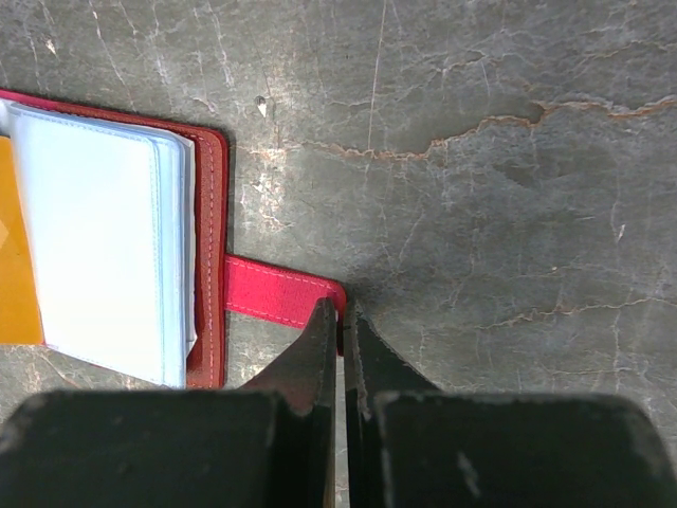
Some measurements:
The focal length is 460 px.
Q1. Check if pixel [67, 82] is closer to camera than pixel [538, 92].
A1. no

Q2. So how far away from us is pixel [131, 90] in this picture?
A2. approximately 14.3 cm

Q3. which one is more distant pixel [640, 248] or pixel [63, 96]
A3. pixel [63, 96]

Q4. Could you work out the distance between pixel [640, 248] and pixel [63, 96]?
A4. approximately 18.1 cm

